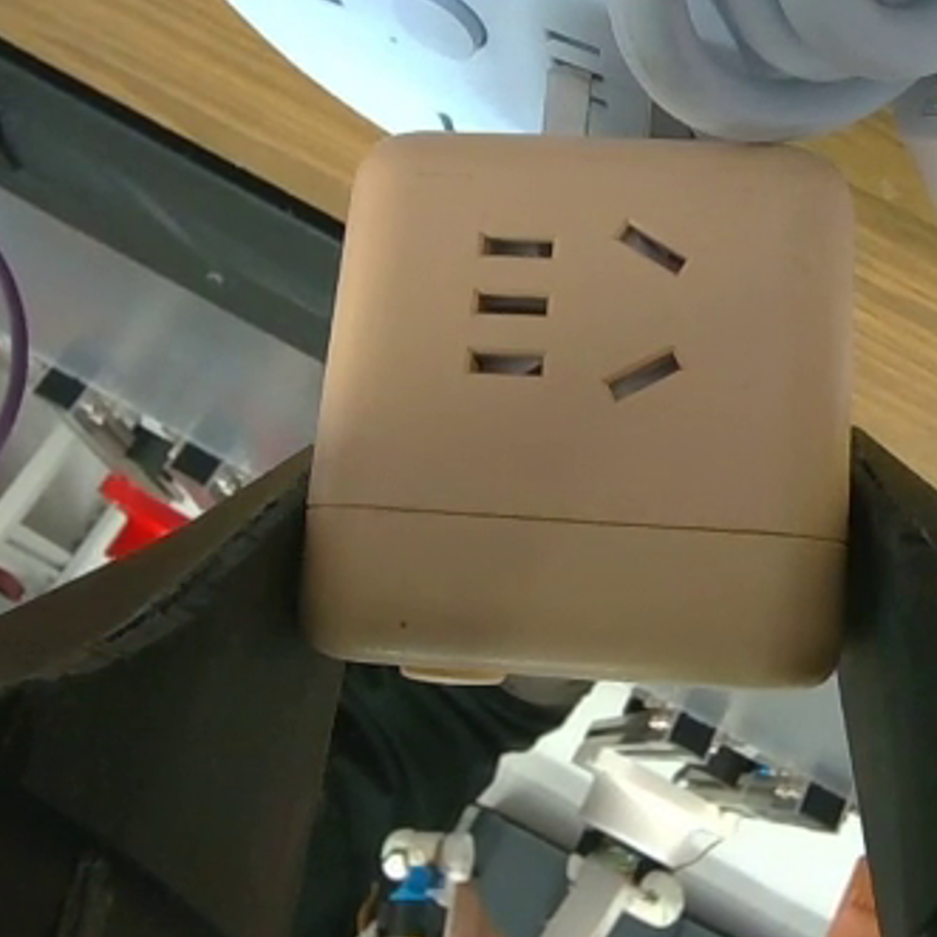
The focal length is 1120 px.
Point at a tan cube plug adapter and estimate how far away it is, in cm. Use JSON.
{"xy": [578, 476], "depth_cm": 11.6}
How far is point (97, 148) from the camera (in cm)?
38.2
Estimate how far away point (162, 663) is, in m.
0.09
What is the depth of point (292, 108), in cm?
28.8
